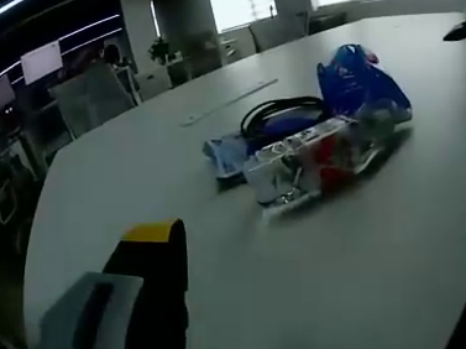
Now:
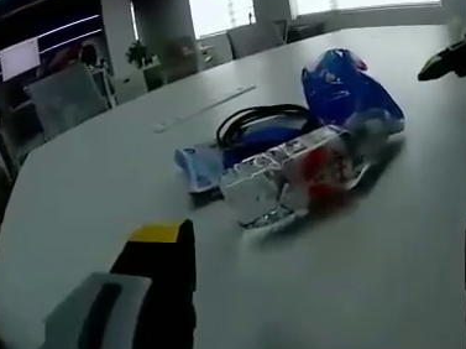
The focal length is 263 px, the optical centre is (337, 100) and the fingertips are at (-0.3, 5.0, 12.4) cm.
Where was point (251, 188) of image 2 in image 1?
[268, 173]
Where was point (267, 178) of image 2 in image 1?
[283, 163]
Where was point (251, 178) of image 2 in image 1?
[269, 164]
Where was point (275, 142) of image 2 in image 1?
[292, 132]
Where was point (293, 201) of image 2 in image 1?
[307, 183]
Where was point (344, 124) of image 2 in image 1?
[353, 114]
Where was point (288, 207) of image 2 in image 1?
[302, 188]
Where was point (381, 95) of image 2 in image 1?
[389, 87]
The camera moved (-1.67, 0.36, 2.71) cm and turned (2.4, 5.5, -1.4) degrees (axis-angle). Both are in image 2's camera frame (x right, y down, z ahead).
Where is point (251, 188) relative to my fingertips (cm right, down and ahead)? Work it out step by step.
Match in image 1: (268, 173)
Lens distortion: too large to triangulate
Depth by eye ≈ 19.1 cm
Right of the camera ≈ -6.8 cm
Down from the camera ≈ 6.9 cm
From the fingertips = (right, down, depth) − fingertips = (-6.8, 6.9, 19.1) − (-0.3, 5.0, 12.4) = (-6.5, 1.9, 6.7) cm
Between the fingers? no
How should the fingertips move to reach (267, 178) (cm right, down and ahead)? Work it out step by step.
Match in image 1: (283, 163)
Lens distortion: too large to triangulate
Depth by eye ≈ 19.6 cm
Right of the camera ≈ -5.5 cm
Down from the camera ≈ 6.1 cm
From the fingertips = (right, down, depth) − fingertips = (-5.5, 6.1, 19.6) − (-0.3, 5.0, 12.4) = (-5.2, 1.1, 7.2) cm
Between the fingers? no
